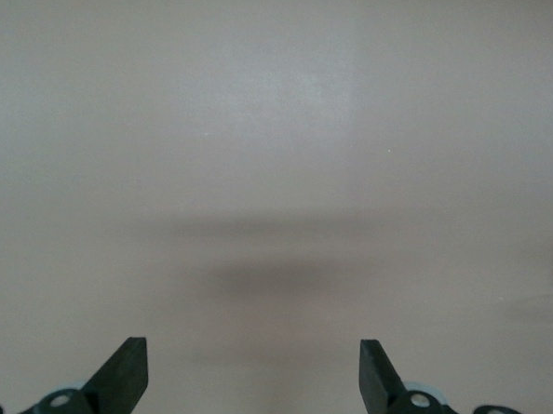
Q: distance the spot at pixel [505, 397] and the spot at pixel [543, 259]
A. 153 millimeters
B. 256 millimeters
A: B.
Q: distance the spot at pixel [98, 68] and the spot at pixel [326, 117]
A. 340 millimeters
B. 197 millimeters
A: A.
Q: distance the spot at pixel [68, 135] and the spot at pixel [329, 201]
A. 815 millimeters
B. 407 millimeters
A: B.
